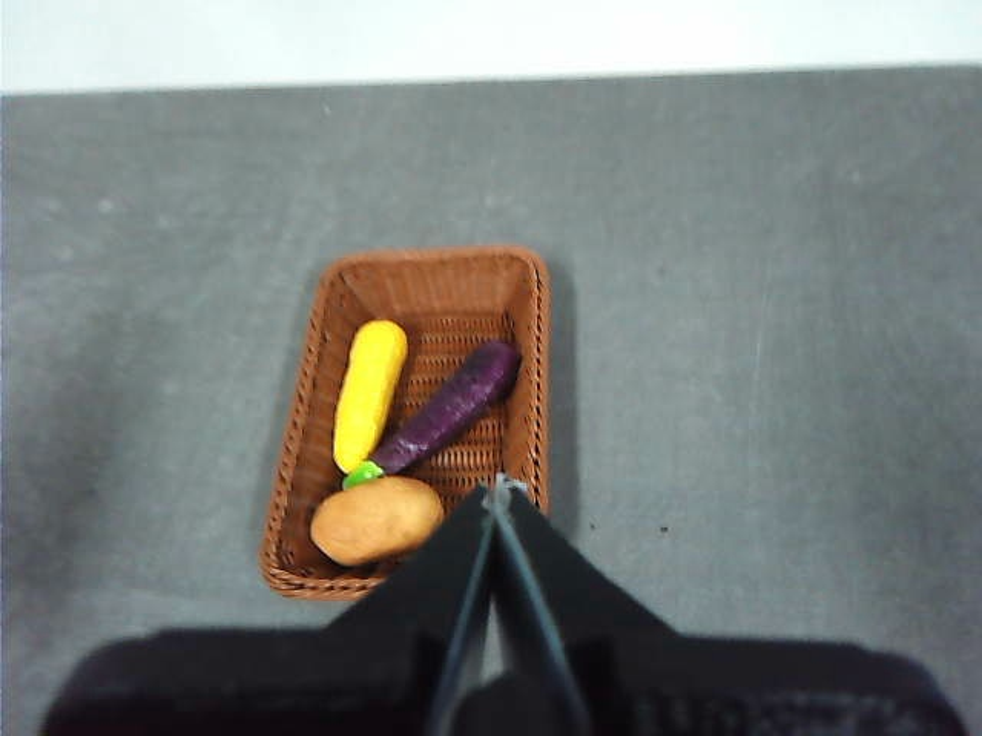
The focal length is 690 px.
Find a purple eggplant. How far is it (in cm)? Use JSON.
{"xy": [447, 411], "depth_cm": 52.3}
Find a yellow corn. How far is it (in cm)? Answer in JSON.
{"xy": [372, 393], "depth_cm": 53.0}
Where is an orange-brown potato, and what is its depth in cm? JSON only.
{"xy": [378, 522], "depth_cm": 46.2}
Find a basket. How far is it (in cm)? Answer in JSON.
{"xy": [522, 330], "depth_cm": 56.9}
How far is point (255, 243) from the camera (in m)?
0.69
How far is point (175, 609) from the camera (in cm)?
51.4
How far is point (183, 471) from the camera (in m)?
0.57
